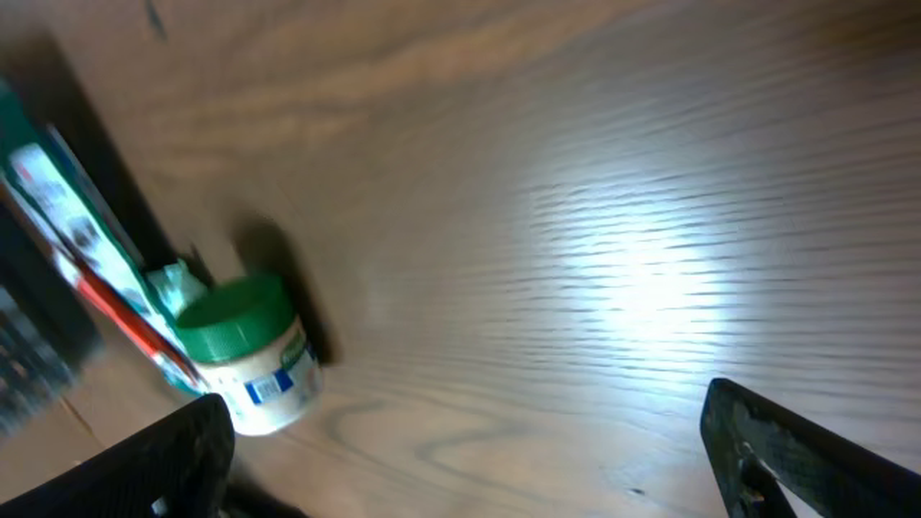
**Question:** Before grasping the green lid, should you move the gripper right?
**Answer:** No

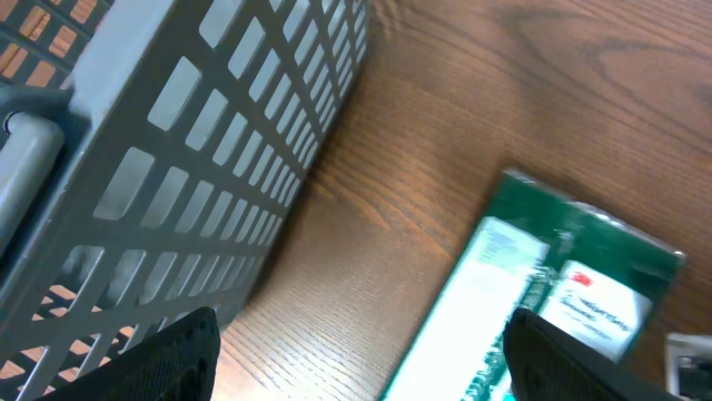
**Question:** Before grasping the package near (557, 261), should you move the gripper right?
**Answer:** Yes

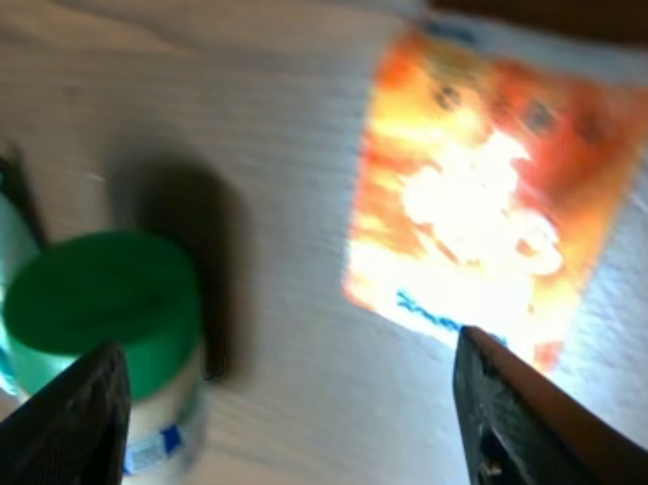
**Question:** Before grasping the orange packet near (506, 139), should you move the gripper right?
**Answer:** Yes

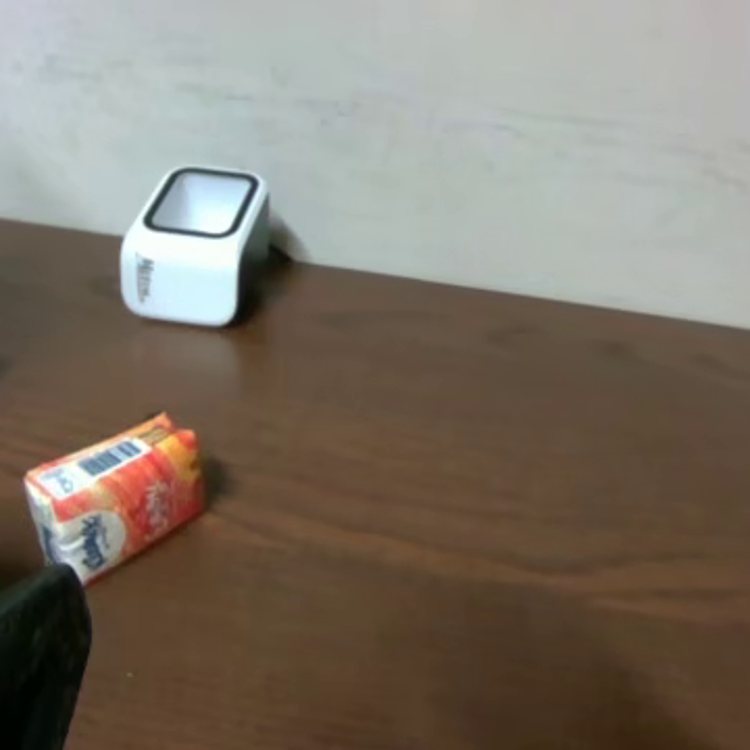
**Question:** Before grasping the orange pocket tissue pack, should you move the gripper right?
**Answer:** No

